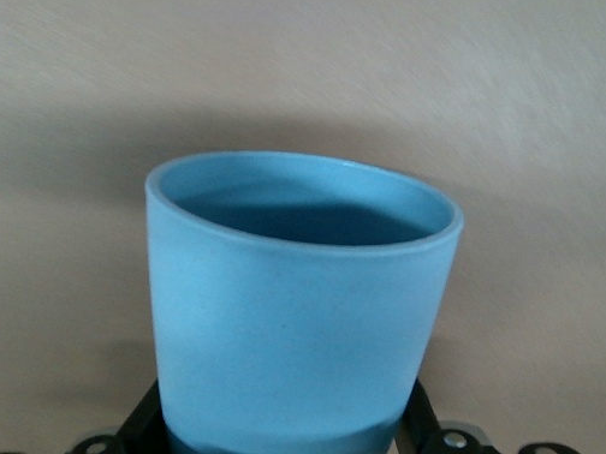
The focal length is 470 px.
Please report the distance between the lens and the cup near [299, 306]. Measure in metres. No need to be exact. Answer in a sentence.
I'd estimate 0.10 m.
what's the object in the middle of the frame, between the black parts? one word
cup
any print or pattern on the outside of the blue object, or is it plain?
It's plain blue with no printed pattern.
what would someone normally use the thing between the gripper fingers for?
holding drinks
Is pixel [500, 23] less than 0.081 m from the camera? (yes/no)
no
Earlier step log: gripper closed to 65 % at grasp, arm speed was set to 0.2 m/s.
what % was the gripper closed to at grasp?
The gripper was closed to 65 % at grasp.
